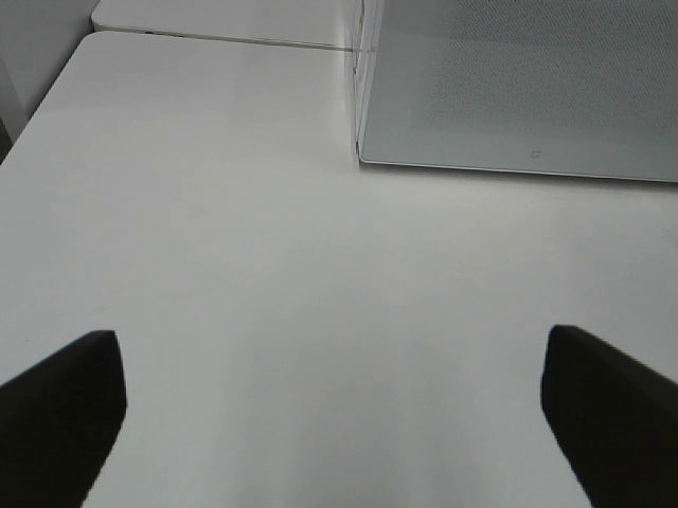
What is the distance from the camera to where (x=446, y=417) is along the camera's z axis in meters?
0.357

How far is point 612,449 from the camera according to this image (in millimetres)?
97

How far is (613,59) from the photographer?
1.376 ft

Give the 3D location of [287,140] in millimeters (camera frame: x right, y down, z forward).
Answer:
(-51, -95, 544)

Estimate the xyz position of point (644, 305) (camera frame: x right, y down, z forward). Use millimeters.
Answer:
(248, 60, 426)

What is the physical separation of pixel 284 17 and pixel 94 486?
0.600m

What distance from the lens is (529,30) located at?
0.403 metres

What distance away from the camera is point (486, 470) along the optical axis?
1.100 feet

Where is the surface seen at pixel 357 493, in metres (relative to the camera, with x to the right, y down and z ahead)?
(0.013, 0.161, 0.322)

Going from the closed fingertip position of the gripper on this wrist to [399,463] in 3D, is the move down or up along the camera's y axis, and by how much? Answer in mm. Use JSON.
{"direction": "down", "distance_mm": 116}

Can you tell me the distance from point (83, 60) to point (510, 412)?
589 millimetres

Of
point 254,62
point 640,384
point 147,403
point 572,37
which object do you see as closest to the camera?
point 640,384

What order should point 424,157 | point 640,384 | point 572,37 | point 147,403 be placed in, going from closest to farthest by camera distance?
point 640,384 < point 147,403 < point 572,37 < point 424,157

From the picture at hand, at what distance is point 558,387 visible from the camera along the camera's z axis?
0.378 feet

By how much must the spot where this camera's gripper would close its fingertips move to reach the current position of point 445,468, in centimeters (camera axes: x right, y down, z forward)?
(6.9, 11.9, 21.4)

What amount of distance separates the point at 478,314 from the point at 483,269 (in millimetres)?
47

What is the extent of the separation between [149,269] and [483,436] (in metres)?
0.281

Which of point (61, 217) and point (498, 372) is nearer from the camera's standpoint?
point (498, 372)

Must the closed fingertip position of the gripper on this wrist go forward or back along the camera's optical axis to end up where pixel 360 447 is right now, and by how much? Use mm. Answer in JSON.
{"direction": "forward", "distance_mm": 220}

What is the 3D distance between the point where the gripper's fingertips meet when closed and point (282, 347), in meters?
0.273

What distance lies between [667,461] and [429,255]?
0.368m

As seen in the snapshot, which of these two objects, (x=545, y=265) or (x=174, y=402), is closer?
(x=174, y=402)

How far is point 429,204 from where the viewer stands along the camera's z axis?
0.490 meters

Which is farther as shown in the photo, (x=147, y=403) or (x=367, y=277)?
(x=367, y=277)

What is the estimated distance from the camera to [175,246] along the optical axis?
0.443m

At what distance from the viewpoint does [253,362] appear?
37.6 cm

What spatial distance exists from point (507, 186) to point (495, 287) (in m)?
0.126
